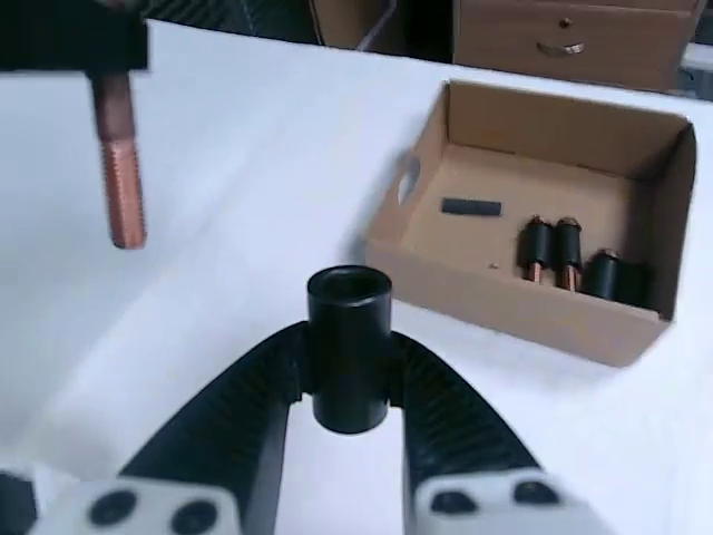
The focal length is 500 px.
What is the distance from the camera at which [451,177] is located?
463mm

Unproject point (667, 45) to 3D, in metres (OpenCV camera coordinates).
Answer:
(0.718, -0.530, 1.195)

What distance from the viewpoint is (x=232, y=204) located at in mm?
481

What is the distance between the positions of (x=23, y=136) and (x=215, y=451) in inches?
25.40

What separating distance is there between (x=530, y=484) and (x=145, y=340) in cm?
38.0

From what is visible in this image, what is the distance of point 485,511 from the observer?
0.075 meters

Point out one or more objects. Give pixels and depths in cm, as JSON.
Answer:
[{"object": "black sleeve", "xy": [348, 336], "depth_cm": 12.7}]

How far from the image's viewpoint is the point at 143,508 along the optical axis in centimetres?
7.4

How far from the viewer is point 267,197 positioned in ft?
1.576

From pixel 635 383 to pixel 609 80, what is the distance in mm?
1230

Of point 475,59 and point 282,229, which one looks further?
point 475,59

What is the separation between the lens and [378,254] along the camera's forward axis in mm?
347

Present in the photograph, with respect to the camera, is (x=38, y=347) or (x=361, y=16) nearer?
(x=38, y=347)

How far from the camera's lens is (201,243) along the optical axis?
456 millimetres

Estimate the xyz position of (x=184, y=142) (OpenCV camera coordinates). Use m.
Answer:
(-0.196, -0.136, 0.544)

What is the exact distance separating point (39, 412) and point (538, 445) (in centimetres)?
35.7

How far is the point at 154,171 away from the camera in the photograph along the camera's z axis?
522mm

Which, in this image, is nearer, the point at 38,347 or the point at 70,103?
the point at 38,347
